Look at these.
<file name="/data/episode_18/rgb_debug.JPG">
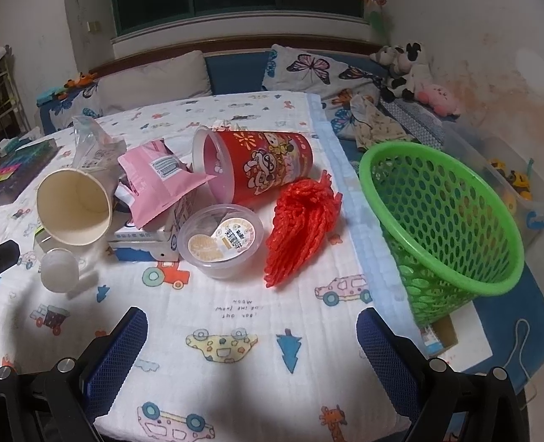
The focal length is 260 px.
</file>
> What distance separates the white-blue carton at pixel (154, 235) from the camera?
19.3 centimetres
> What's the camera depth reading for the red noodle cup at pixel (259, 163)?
23.5 centimetres
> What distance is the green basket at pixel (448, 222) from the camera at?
39.1 centimetres
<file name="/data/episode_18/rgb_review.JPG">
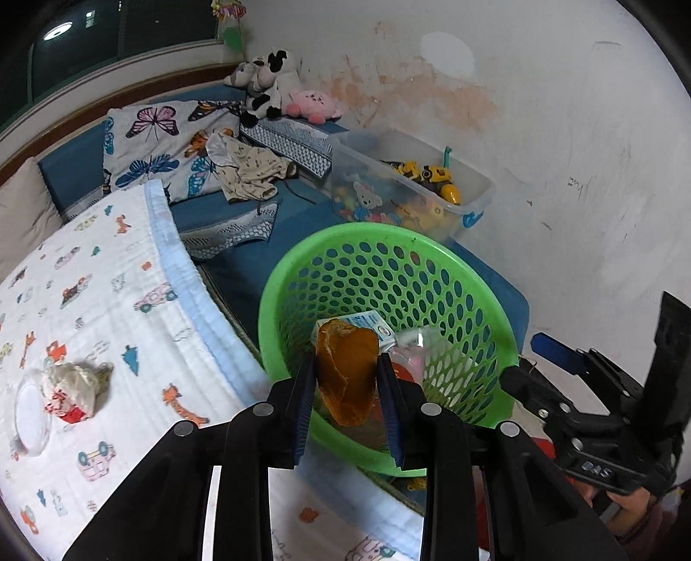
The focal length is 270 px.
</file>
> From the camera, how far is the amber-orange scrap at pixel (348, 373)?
10.9 centimetres
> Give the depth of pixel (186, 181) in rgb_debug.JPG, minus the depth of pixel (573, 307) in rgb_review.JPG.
-42.8 centimetres
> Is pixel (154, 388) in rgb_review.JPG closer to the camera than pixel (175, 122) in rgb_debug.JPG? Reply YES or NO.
YES
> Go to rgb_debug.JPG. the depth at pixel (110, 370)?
6.4 centimetres
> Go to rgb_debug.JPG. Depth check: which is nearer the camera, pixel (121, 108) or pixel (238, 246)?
Pixel (238, 246)
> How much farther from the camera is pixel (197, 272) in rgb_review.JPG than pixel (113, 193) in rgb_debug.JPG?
4.4 centimetres
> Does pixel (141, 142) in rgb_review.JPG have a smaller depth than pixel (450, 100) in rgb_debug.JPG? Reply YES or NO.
YES
